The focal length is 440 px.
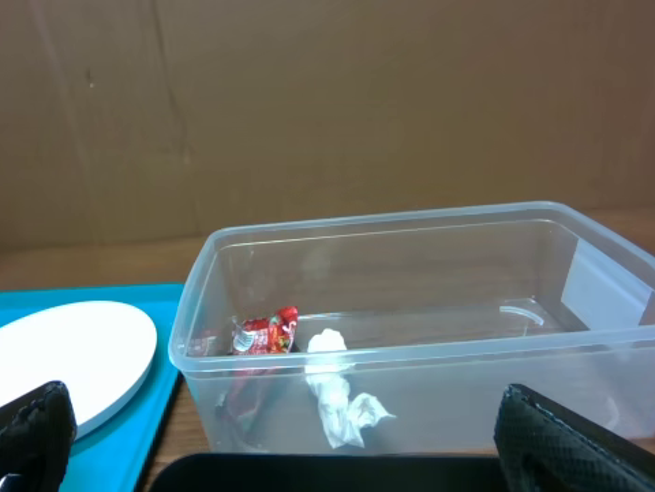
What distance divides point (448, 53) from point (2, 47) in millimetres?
549

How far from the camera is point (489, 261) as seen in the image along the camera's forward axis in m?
0.436

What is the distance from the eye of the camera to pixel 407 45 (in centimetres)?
54.4

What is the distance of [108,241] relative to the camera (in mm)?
631

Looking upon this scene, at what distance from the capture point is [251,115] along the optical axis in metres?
0.565

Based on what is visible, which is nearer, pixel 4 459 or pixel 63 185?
pixel 4 459

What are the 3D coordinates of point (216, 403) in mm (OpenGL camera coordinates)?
(-69, -97, -266)

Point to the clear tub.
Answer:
(614,340)

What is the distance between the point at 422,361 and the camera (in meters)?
0.255

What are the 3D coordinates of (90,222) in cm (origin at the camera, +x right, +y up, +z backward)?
(-34.6, 3.5, -61.4)

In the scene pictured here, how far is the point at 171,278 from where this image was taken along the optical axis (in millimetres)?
529

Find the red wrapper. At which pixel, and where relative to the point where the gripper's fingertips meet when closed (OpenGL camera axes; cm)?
(265,332), offset (-4.6, -4.3, -29.7)

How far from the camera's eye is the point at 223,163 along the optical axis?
59.1 centimetres

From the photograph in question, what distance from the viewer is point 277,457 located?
251 mm

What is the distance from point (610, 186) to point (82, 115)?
722mm

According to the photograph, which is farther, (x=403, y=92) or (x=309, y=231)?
(x=403, y=92)

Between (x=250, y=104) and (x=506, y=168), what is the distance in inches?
13.99

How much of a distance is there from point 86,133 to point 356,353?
0.501 meters

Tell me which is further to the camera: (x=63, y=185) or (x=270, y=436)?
(x=63, y=185)
